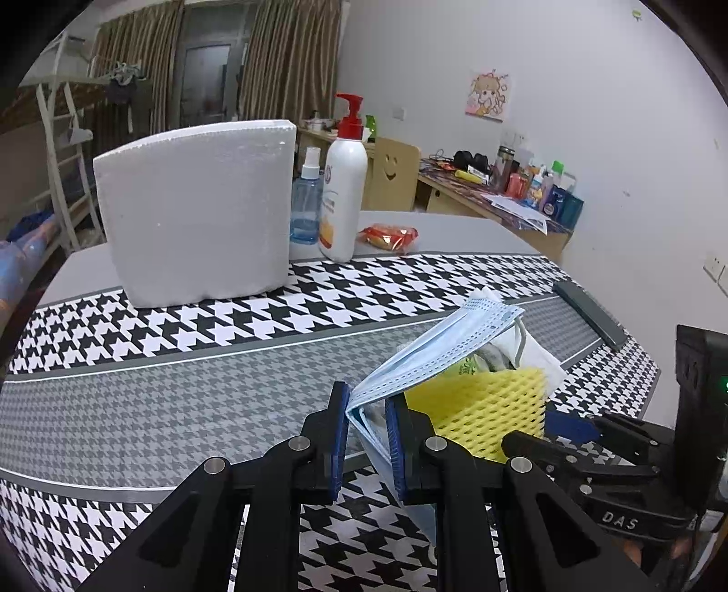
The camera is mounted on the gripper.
Which sits further from the lens, the point at [311, 275] or the point at [282, 103]?
point at [282, 103]
Please tell me the depth of the dark flat bar at pixel [587, 314] as seen from the camera. (in mm)
341
Depth of the red snack packet at pixel [389, 238] from the viewer? (in mm)
370
Estimate the distance between the camera and the cluttered desk at pixel [449, 184]. (in mm)
892
For the log: distance between the blue spray bottle at pixel [306, 201] and the red snack packet at pixel [389, 238]? (in mm)
122
From the camera's viewpoint, is the white pump bottle at pixel [342, 191] closer in than the blue spray bottle at pixel [306, 201]? True or false?
True.
